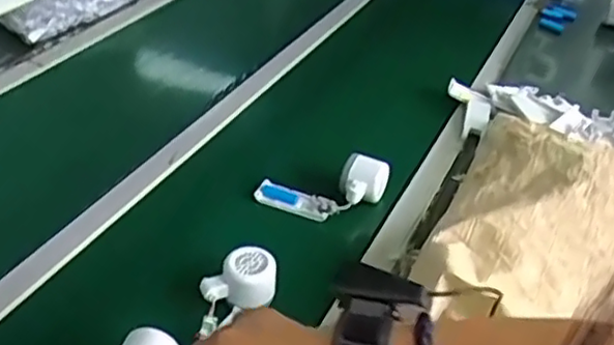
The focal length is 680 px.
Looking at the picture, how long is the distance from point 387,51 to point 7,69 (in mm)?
823

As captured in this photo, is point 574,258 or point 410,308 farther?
point 574,258

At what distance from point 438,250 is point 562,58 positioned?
765mm

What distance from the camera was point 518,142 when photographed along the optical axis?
979 mm

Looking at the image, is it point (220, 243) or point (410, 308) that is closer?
point (410, 308)

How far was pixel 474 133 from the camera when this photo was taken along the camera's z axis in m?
1.056

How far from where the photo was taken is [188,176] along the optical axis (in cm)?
87.5

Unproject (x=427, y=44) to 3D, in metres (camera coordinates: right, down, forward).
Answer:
(0.281, -0.300, 1.585)

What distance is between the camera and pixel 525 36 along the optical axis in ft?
4.420

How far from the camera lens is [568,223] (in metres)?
0.778

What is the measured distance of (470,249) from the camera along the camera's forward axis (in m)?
0.752

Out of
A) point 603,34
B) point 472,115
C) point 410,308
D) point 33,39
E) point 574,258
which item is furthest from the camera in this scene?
point 603,34

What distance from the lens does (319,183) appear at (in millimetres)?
942

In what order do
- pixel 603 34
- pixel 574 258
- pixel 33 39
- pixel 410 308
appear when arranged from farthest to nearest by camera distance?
pixel 603 34, pixel 33 39, pixel 574 258, pixel 410 308

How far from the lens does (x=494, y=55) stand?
1246mm

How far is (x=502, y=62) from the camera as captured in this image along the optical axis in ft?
4.105

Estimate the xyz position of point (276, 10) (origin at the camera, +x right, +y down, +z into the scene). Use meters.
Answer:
(-0.076, -0.409, 1.731)

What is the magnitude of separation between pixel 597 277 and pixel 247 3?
1139 mm

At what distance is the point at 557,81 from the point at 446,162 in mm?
446

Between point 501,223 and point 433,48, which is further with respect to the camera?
point 433,48

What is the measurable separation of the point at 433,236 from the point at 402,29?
0.894 meters

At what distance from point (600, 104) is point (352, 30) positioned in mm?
560

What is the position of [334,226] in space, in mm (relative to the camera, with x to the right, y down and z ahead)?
(37, 72, 902)
